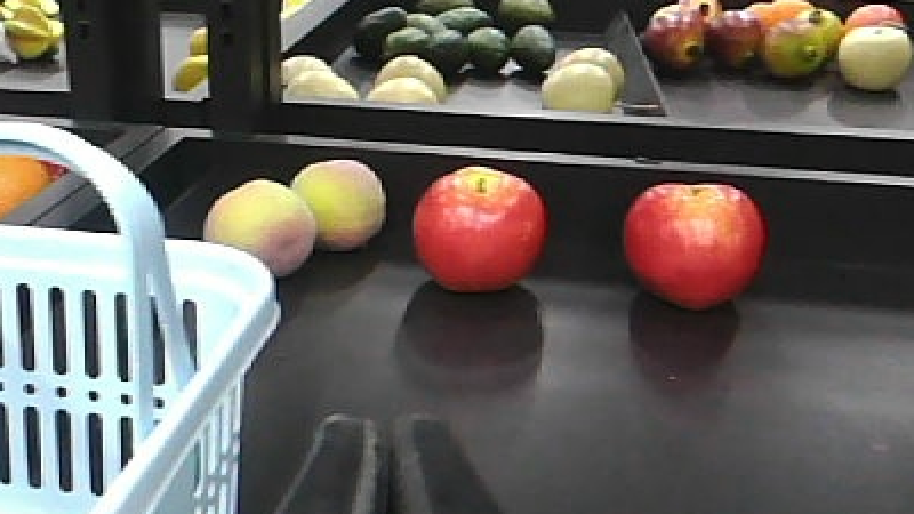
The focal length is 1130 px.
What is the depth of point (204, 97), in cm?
108.2
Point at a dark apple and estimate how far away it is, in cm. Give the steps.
Pixel: (732, 37)
Edges: (733, 10), (733, 67)
Size in pixels = 67 - 10 = 57 px
Actual size: about 7.3 cm
Depth = focal length * actual size / size in pixels = 1130 * 7.3 / 57 = 144.7 cm
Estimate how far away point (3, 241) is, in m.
0.530
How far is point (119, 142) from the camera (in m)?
0.952
